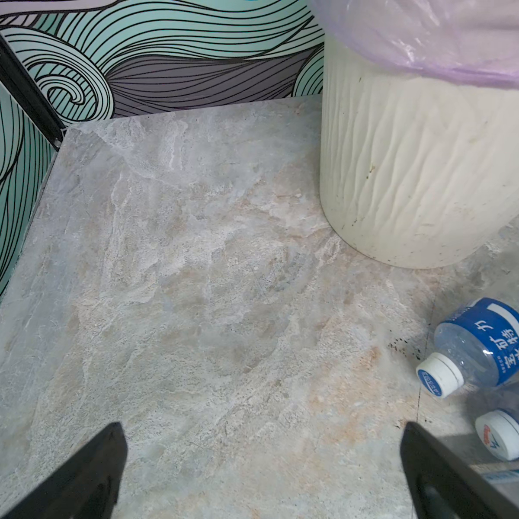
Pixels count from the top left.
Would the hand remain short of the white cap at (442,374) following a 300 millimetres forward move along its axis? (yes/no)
no
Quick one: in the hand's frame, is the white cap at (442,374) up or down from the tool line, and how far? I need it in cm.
9.9 down
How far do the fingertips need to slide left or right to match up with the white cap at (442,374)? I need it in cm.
15.5 right
